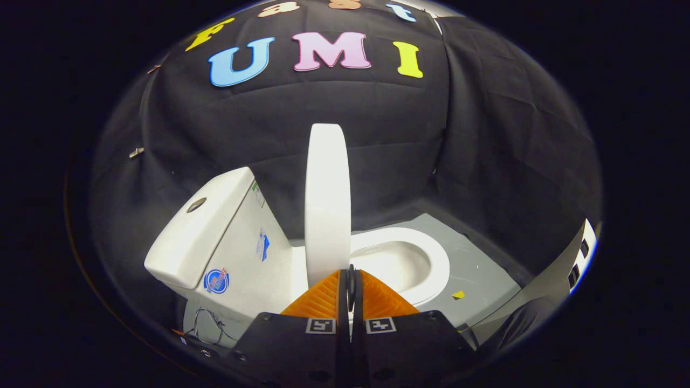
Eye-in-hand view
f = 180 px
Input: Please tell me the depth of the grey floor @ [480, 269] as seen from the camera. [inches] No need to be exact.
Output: 28 inches
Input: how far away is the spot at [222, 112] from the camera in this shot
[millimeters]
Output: 534 millimeters
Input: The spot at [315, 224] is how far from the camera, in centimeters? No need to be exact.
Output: 14 centimeters
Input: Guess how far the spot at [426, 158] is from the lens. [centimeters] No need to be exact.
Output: 97 centimeters
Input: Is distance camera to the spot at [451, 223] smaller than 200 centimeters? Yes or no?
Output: yes
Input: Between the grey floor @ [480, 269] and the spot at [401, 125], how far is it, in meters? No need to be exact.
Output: 1.01 meters
